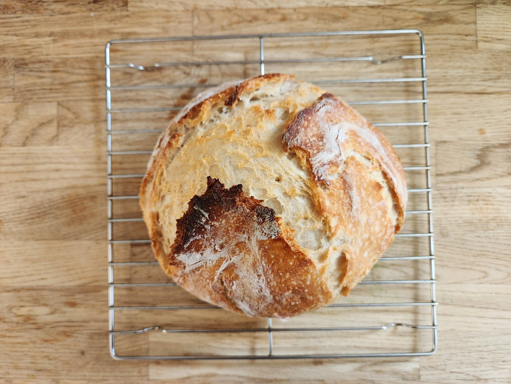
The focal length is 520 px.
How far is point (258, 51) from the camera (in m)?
0.528
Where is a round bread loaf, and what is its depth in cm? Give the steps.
Location: (270, 196)
Edges: (140, 200), (405, 192)
Apparent size = √((405 - 140)² + (200 - 192)²) = 265 px
Actual size ≈ 21.6 cm
Distance = focal length · actual size / apparent size = 520 · 21.6 / 265 = 42.4 cm
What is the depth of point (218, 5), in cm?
53.0
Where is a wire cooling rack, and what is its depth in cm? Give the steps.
Location: (220, 326)
Edges: (241, 37), (294, 357)
Apparent size = √((294 - 241)² + (357 - 37)²) = 324 px
Actual size ≈ 32.5 cm
Distance = focal length · actual size / apparent size = 520 · 32.5 / 324 = 52.2 cm
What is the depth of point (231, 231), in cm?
41.5
